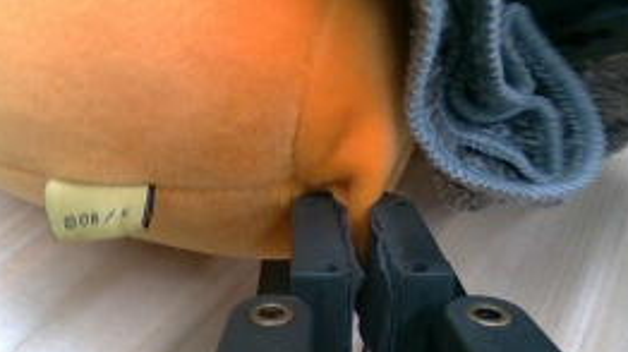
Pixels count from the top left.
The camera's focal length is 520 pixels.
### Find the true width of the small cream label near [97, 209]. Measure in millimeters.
11 mm

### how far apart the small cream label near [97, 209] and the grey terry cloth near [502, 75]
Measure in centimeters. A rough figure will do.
9 cm

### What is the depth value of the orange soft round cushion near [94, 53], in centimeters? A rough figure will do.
9 cm

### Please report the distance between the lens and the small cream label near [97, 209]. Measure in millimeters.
99 mm

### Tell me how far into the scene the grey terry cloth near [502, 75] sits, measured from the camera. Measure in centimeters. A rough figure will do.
11 cm

